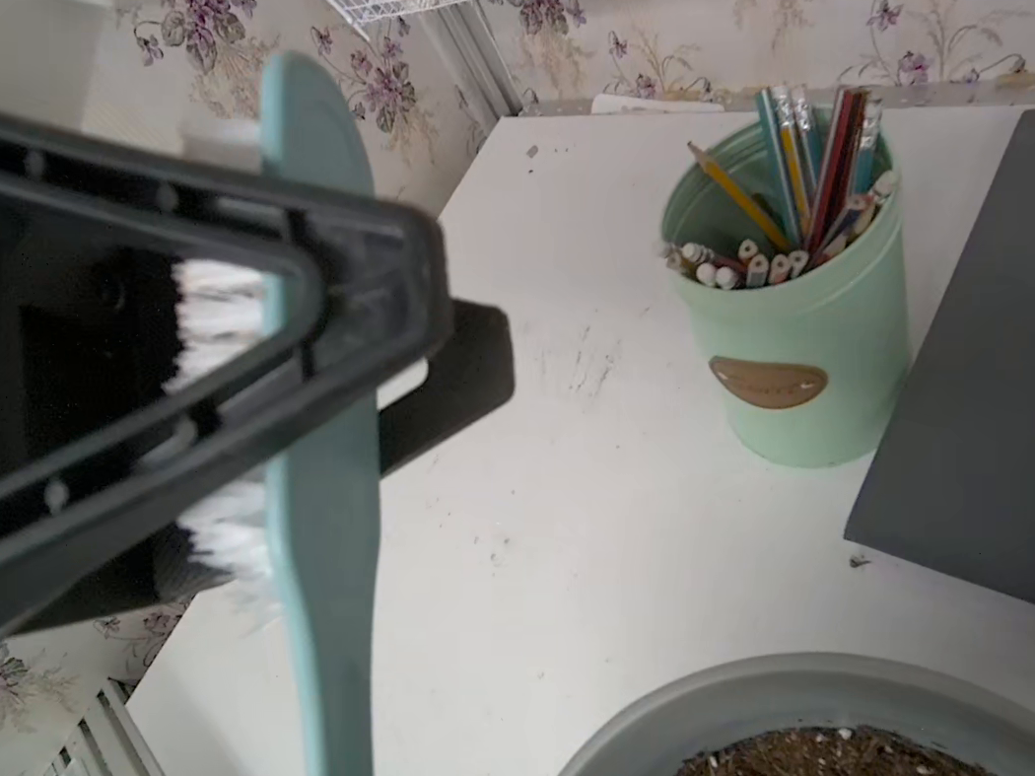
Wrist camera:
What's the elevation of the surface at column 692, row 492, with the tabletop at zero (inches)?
0.0 inches.
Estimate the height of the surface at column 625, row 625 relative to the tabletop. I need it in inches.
0.0 inches.
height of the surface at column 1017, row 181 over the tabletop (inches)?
1.5 inches.
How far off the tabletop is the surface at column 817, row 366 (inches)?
3.4 inches.
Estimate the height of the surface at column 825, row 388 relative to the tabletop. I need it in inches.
2.6 inches.
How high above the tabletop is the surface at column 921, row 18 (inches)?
1.0 inches.
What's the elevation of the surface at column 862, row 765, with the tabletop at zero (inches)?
3.8 inches.
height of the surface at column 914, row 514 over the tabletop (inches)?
1.5 inches.
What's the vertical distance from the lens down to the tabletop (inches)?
15.6 inches.
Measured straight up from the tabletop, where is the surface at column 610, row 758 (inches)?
5.9 inches.
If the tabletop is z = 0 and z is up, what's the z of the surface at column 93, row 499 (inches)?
14.3 inches.
